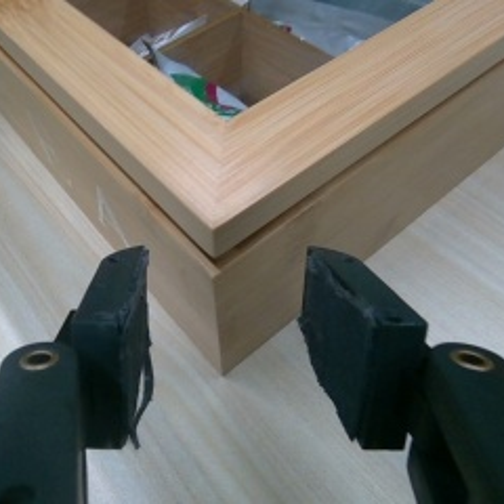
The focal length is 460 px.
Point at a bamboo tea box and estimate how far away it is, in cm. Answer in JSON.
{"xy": [370, 124], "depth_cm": 10.8}
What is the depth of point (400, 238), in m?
0.196
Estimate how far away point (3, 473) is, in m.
0.043
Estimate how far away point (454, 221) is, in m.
0.198
